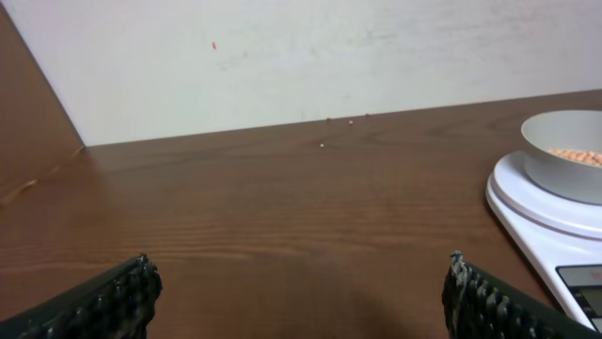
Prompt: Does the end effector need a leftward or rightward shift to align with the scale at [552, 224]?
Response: right

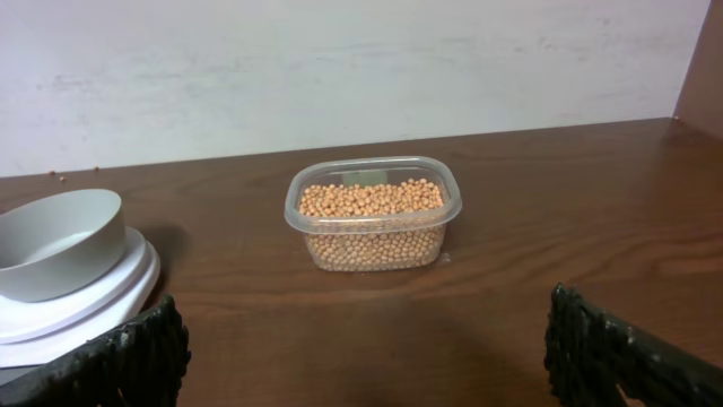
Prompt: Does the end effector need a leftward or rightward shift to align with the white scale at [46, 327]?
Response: left

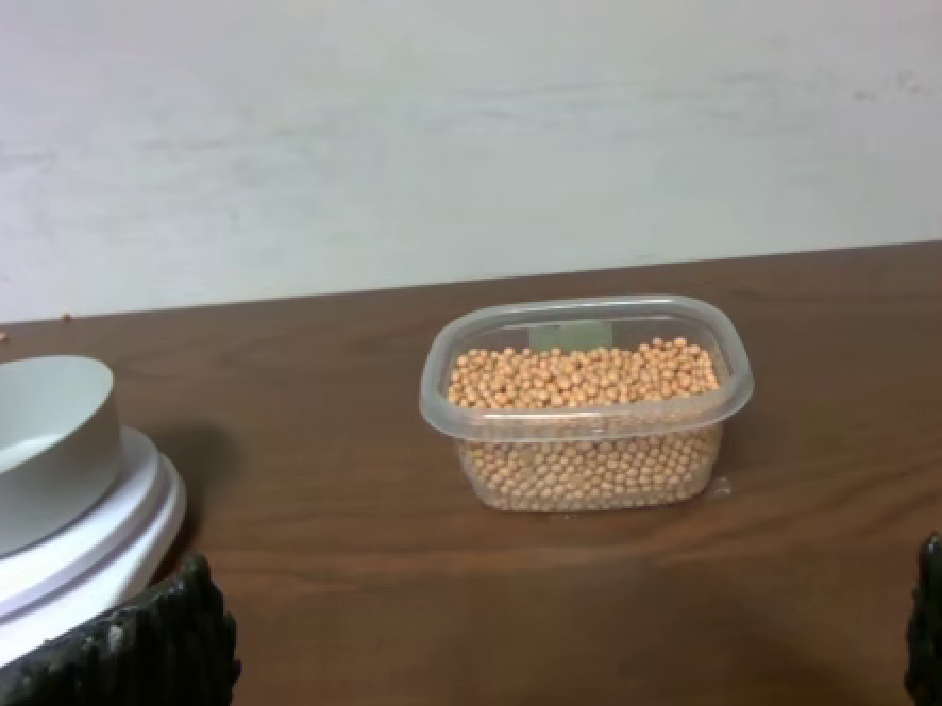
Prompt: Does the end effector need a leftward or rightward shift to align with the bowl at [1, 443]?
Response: left

